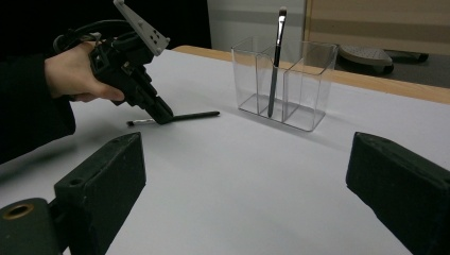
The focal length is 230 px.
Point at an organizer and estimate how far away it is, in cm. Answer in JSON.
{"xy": [301, 74], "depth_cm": 27.3}
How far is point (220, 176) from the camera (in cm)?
27.0
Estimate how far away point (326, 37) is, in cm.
137.8
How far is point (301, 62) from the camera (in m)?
0.316
